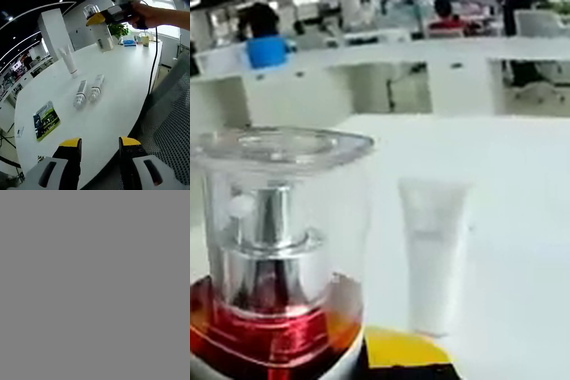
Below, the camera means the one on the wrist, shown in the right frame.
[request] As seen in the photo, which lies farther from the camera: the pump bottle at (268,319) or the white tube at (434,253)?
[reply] The white tube
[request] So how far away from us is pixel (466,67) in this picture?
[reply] 226.9 cm
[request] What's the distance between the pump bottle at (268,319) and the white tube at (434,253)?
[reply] 24.0 cm
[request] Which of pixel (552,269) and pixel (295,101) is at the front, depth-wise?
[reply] Pixel (552,269)
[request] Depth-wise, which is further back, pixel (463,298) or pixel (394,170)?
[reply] Pixel (394,170)
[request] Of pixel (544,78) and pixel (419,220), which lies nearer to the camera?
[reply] Pixel (419,220)
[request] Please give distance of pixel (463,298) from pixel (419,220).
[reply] 18.9 cm
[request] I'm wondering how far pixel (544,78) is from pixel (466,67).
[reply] 222.2 cm
